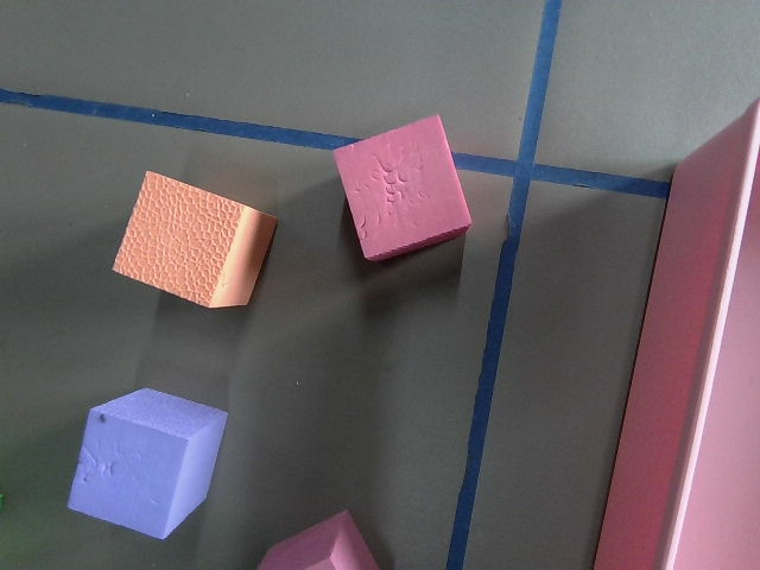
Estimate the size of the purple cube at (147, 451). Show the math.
True span ≈ 8.1 cm
Endpoints: (128, 527), (163, 393)
Span in pixels = √((163 - 128)² + (527 - 393)²) = 138 px
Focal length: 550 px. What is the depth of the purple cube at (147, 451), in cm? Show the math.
Distance from the camera = focal length × true span / span in pixels = 550 × 8.1 / 138 = 32.3 cm
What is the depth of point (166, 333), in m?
0.365
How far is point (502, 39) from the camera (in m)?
0.341
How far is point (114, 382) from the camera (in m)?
0.369
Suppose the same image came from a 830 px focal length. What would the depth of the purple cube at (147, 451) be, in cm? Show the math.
Distance from the camera = focal length × true span / span in pixels = 830 × 8.1 / 138 = 48.7 cm
